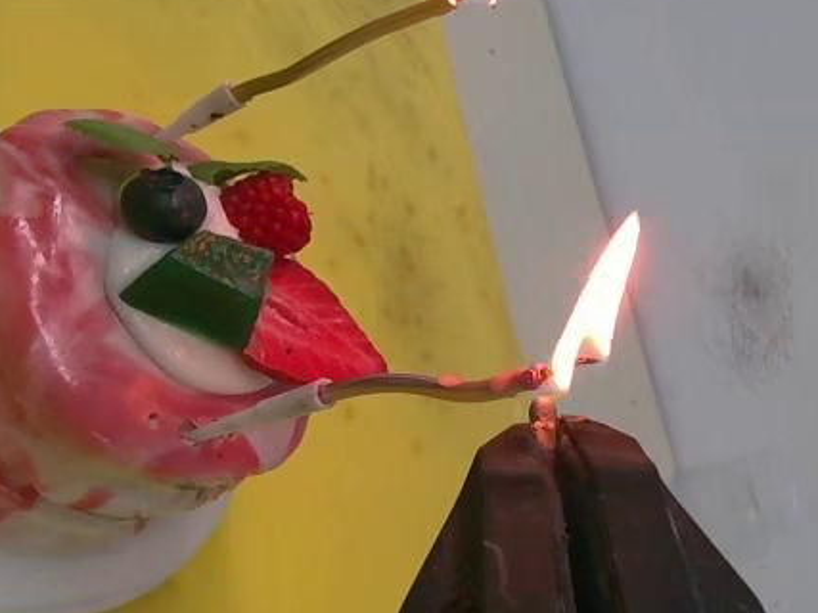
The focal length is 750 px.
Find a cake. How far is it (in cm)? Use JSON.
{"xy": [62, 322], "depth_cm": 12.8}
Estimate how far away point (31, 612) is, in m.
0.162
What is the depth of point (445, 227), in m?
0.404
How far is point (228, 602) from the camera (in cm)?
21.5
